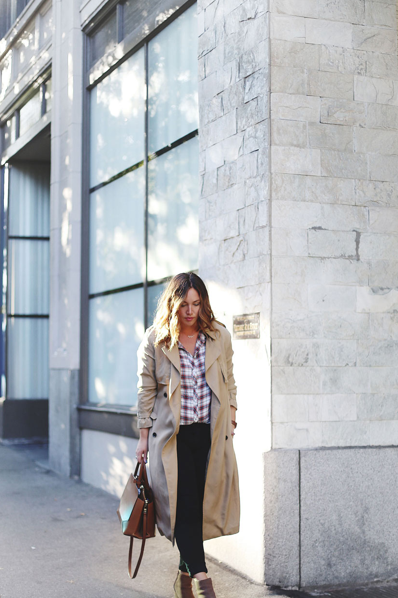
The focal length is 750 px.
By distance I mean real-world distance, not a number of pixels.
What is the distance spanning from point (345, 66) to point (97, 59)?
4.89m

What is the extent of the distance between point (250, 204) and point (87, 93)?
5247 millimetres

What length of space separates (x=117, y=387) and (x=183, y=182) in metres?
2.78

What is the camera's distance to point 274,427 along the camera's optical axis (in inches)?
211

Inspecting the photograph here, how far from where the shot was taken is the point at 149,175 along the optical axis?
8.48 m

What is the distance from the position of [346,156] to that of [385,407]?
1908 mm

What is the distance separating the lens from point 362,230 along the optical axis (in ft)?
18.8

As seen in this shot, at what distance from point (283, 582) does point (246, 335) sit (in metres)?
1.79

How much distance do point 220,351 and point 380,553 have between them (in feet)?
6.69

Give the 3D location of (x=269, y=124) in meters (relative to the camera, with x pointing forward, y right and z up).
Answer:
(5.51, 0.51, 1.26)

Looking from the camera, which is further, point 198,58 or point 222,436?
point 198,58

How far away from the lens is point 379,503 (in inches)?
217

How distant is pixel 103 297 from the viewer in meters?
9.63

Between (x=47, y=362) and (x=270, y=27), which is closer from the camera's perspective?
(x=270, y=27)

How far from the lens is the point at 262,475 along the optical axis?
5.29 m

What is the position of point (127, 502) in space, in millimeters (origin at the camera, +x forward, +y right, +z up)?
(4671, -446, -1269)

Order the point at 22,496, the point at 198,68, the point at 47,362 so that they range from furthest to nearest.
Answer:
the point at 47,362
the point at 22,496
the point at 198,68

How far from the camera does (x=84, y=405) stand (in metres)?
9.74

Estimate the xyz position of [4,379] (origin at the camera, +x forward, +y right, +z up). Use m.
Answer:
(13.64, -3.54, -1.47)

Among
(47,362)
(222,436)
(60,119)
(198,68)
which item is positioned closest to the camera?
(222,436)

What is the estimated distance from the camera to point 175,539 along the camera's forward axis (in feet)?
15.3

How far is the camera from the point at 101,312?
9697 millimetres
